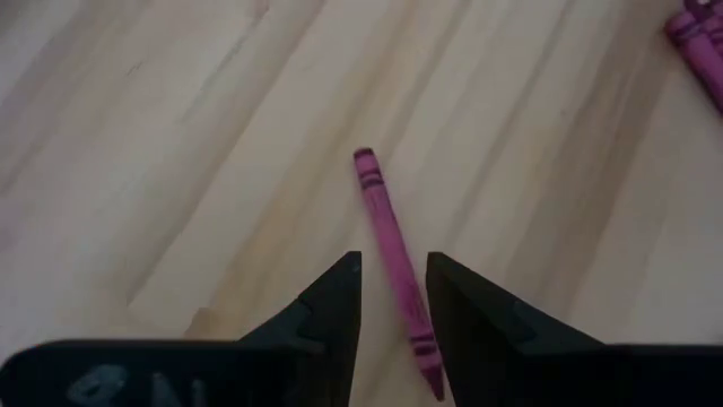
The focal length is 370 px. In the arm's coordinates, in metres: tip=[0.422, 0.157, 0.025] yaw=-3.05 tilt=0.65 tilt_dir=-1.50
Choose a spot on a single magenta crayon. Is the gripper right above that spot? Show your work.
Single magenta crayon: pixel (390, 239)
Spot straight below the gripper: (392, 277)
Offset right in the image ≈ -0.001 m
Offset up in the image ≈ 0.013 m
Image right, in the arm's axes = (cos(yaw), sin(yaw)) = (cos(-3.05), sin(-3.05)) = (-0.996, -0.091)
Image up, in the arm's axes = (-sin(yaw), cos(yaw)) = (0.091, -0.996)
Move = offset right · image right + offset up · image up = -0.001 · (-0.996, -0.091) + 0.013 · (0.091, -0.996) = (0.002, -0.013) m
Target = tip + move = (0.422, 0.157) + (0.002, -0.013) = (0.424, 0.144) m
Length of the move = √(0.002² + (-0.013)²) = 0.013 m
Lined up (within 0.02 m)? 0.013 < 0.02, so yes
